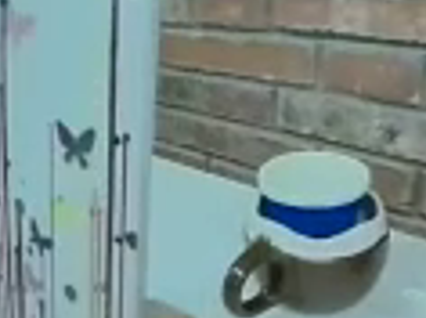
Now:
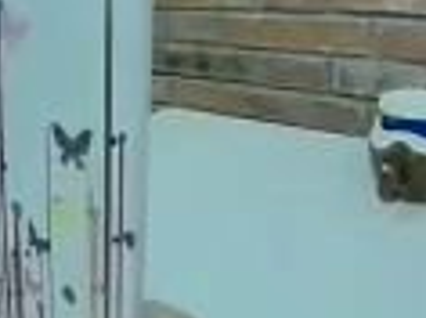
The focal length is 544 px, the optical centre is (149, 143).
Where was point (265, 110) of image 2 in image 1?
[209, 142]
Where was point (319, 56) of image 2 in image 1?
[261, 84]
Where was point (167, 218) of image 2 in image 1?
out of view
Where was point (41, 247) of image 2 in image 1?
moved
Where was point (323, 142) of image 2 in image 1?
[233, 201]
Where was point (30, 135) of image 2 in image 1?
moved
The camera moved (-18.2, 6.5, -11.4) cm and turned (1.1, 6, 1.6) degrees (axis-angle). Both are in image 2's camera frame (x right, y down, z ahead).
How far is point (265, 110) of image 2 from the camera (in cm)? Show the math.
Same point in image 1: (209, 142)
Lens distortion: small
Corrected for the turn = (209, 142) rotated by (-1.1, -6, -1.6) degrees = (152, 152)
Shift in x = 152 − 265 = -113 px
Pixels from centre = 152 − 149 = 3 px
Depth = (focal length × move right − pixels from centre × move ahead) / shift = (544 × (-18.2) − 3 × (-11.4)) / (-113) = (-9900.8 − (-34.2)) / (-113) = -9866.6 / (-113) = 87.3 cm
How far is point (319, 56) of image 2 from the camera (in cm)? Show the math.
Same point in image 1: (261, 84)
Lens distortion: too large to triangulate
Estimated depth ≈ 76.5 cm
